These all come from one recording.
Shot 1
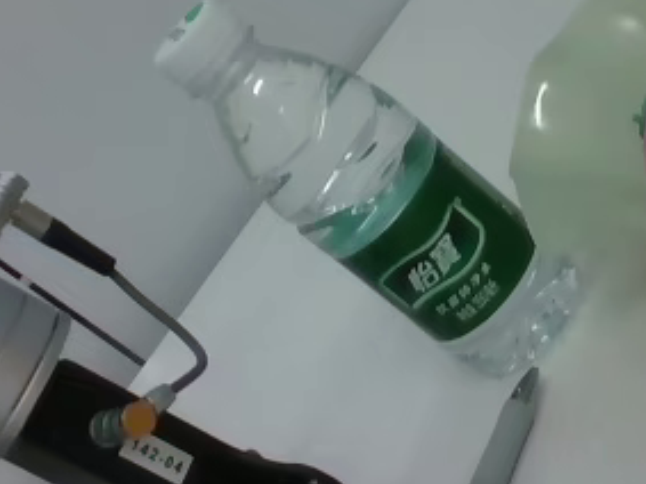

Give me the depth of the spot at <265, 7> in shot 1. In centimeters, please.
93.1cm
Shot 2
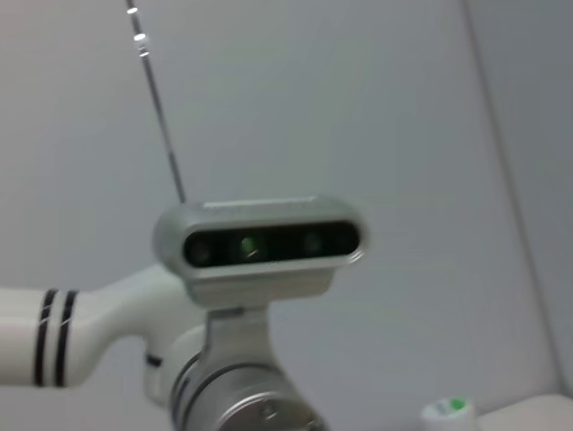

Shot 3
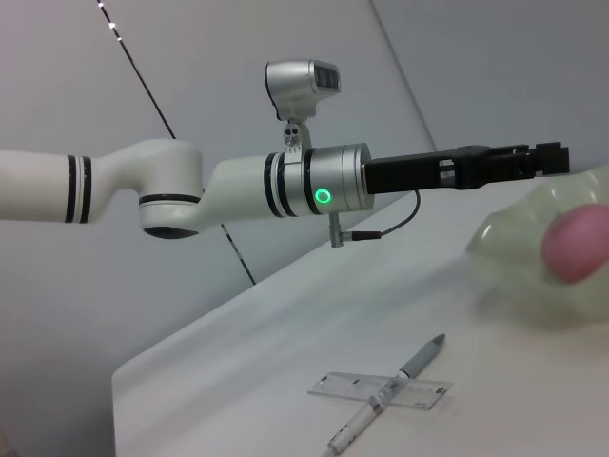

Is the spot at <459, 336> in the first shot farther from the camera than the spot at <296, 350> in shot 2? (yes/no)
No
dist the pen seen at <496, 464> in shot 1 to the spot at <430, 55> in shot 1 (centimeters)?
41.8cm
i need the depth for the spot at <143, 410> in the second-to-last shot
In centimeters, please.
85.2cm
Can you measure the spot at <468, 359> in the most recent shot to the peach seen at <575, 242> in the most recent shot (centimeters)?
11.8cm
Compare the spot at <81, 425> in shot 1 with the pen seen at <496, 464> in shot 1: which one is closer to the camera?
The spot at <81, 425> in shot 1
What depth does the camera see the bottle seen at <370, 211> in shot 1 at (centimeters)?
48.7cm
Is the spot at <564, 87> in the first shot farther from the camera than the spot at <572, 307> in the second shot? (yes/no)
No
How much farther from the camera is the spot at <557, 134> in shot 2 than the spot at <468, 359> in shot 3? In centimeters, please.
34.6cm
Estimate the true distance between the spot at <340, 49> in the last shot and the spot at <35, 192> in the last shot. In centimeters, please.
55.7cm
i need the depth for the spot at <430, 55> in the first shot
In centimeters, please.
85.0cm
